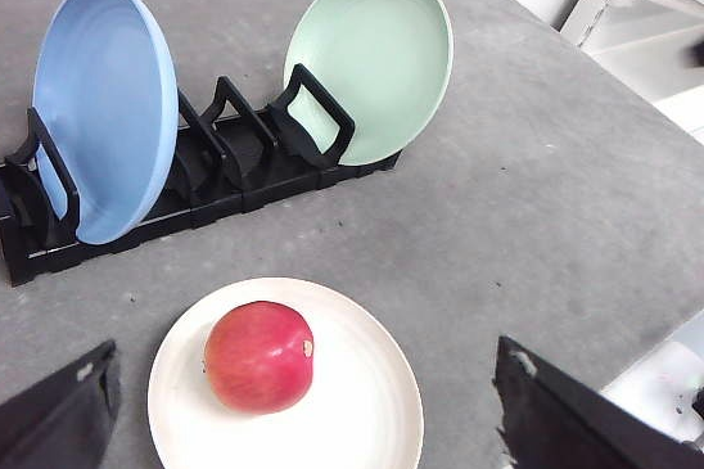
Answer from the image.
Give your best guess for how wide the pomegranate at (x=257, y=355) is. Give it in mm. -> 75 mm
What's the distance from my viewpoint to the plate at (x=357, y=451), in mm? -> 433 mm
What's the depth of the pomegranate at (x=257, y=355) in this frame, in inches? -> 15.5 in
